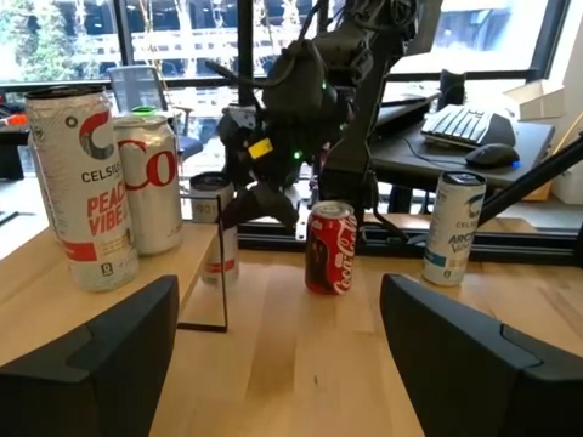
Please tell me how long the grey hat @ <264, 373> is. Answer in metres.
There isn't a grey hat in this view.
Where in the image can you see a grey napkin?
I can't spot any grey napkin.
